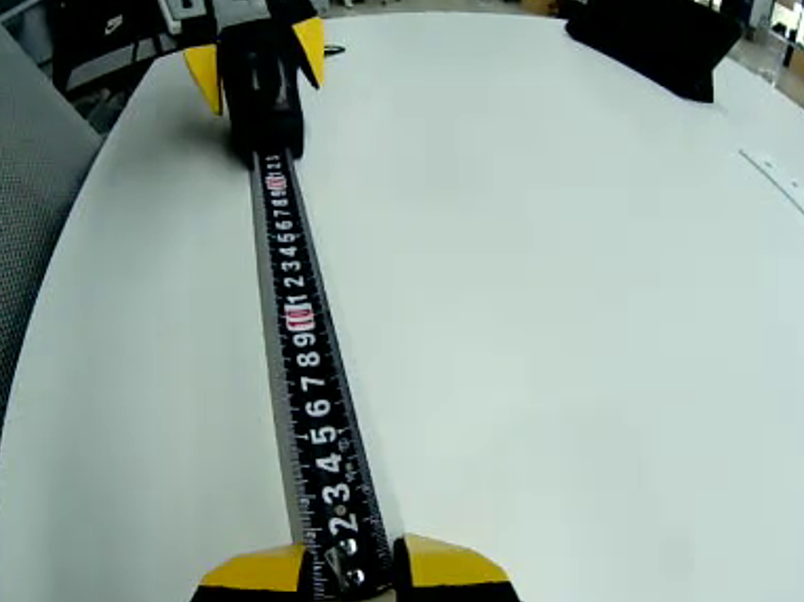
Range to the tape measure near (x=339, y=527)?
roughly 11.8 cm
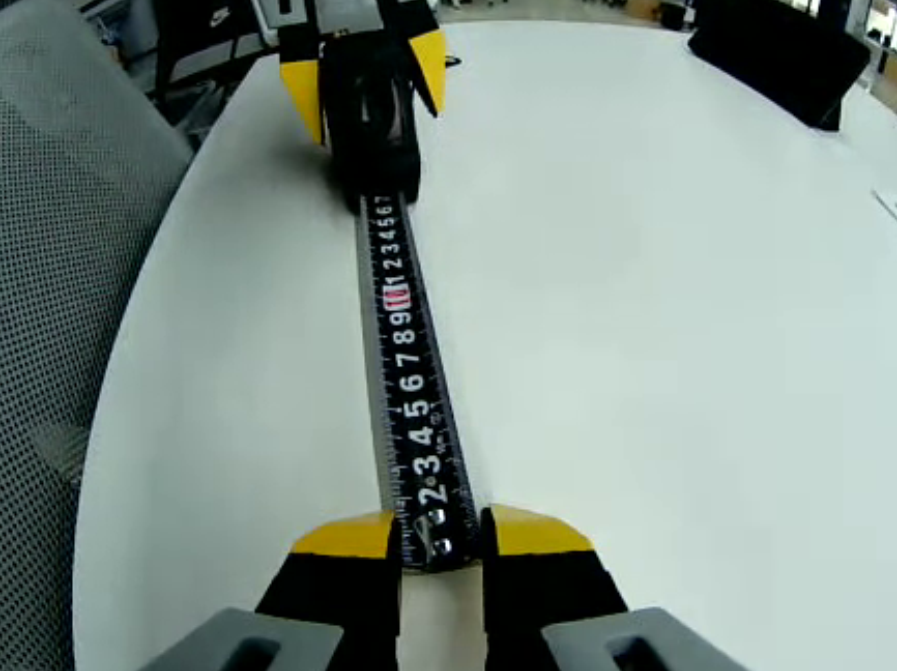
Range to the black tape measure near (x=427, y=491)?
roughly 11.9 cm
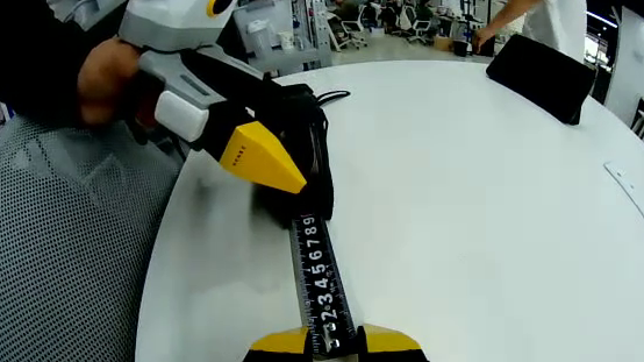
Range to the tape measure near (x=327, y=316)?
roughly 11.7 cm
